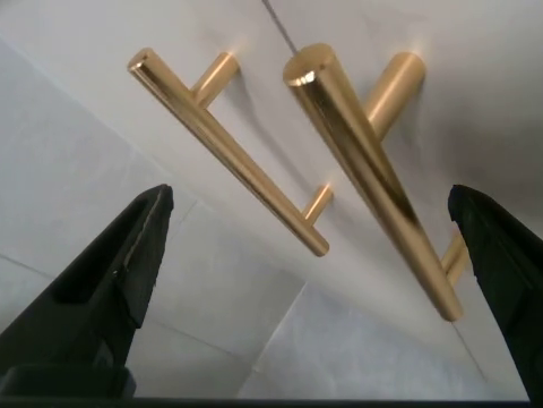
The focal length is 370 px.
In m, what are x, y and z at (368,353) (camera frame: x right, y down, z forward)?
(0.194, 0.298, 0.727)

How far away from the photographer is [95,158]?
0.513 metres

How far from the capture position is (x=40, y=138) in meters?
0.467

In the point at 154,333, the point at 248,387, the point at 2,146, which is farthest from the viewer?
the point at 248,387

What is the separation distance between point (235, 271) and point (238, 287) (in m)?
0.038

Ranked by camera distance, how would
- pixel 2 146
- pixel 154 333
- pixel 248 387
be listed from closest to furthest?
pixel 2 146 < pixel 154 333 < pixel 248 387

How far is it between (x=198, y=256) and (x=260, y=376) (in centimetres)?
35.5

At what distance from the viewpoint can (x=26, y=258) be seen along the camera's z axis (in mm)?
498

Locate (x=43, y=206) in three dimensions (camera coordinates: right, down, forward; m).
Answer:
(-0.299, 0.004, 0.492)

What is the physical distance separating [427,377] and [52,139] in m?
0.705

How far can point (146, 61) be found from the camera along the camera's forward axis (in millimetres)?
129

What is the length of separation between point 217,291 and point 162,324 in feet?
0.375

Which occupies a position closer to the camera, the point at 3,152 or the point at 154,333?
the point at 3,152

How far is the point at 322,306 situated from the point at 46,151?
61.5 cm

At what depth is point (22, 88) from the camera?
440mm

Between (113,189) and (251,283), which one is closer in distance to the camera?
(113,189)

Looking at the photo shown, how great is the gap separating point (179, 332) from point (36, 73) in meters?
0.472

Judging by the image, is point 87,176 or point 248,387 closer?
point 87,176

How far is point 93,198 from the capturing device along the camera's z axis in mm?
526

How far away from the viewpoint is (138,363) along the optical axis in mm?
654

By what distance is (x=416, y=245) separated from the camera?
0.369 feet

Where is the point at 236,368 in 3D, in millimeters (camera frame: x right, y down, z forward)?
(-75, 359, 805)

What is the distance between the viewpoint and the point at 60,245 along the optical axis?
518 millimetres
